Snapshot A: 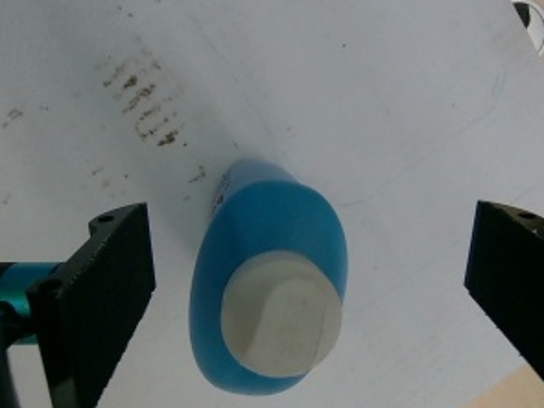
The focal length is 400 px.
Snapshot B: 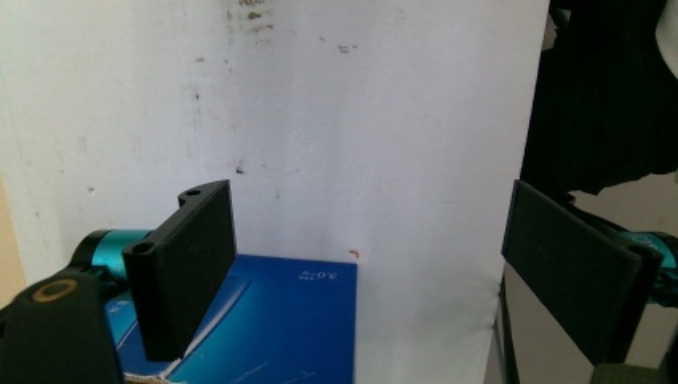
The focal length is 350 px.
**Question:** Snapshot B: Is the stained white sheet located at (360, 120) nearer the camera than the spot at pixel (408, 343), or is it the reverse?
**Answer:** stained white sheet located at (360, 120)

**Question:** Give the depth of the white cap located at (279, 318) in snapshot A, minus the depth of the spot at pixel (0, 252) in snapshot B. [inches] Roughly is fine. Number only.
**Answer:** -11

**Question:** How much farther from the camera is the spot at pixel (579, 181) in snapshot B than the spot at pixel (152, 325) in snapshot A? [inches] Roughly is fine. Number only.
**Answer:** 4

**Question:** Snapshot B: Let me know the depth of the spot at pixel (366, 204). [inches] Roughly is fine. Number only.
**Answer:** 13

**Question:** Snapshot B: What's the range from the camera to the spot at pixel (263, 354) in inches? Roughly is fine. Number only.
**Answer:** 9

